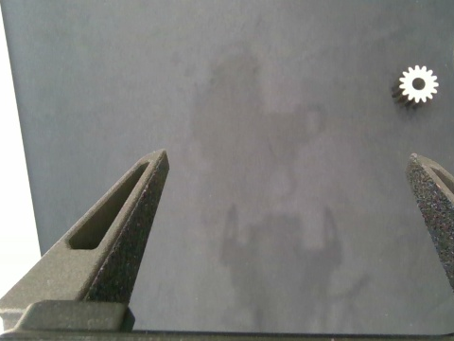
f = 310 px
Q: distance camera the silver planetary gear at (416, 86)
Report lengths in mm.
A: approx. 353 millimetres
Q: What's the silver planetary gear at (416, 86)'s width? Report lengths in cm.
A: approx. 4.1 centimetres
